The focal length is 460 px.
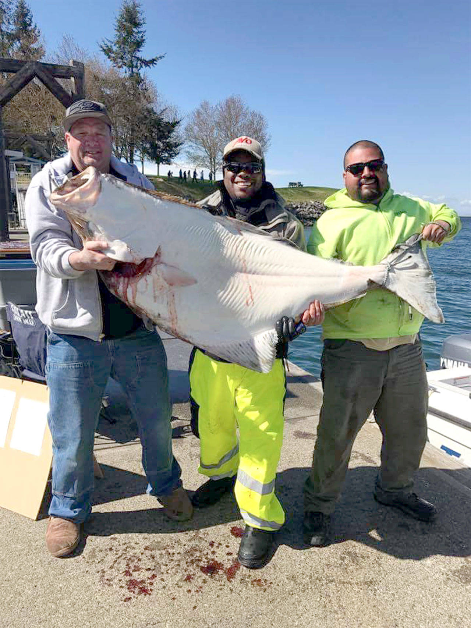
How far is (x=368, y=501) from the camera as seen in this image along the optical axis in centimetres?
304

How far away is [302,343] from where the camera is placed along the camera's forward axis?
12062mm

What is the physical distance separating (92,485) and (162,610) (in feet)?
2.77

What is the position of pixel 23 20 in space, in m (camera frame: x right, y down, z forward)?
(-19.96, -27.64, 43.03)

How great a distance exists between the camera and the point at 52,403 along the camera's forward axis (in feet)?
8.45

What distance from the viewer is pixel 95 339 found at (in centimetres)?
248

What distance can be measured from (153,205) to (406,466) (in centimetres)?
220

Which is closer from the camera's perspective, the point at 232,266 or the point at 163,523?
the point at 232,266

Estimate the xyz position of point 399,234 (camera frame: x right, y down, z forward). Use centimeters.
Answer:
(93, -45, 260)

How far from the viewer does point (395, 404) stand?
9.02 feet

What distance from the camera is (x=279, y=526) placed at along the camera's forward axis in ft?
8.50

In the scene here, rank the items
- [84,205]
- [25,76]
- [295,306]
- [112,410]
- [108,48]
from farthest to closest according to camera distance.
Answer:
1. [108,48]
2. [25,76]
3. [112,410]
4. [295,306]
5. [84,205]

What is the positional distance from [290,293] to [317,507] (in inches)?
52.7

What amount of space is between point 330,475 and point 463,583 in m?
0.83

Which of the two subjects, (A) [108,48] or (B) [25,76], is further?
(A) [108,48]

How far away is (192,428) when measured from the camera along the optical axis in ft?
10.8

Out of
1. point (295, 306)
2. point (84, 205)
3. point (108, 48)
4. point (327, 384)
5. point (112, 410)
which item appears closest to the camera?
point (84, 205)

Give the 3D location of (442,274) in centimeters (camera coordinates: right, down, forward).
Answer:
(1043, -198, 2297)

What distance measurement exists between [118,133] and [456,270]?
2344 cm

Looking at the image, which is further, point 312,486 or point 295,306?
point 312,486

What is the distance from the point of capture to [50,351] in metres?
2.56

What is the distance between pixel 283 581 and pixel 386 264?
171cm

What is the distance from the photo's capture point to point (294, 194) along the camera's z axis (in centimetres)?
7062
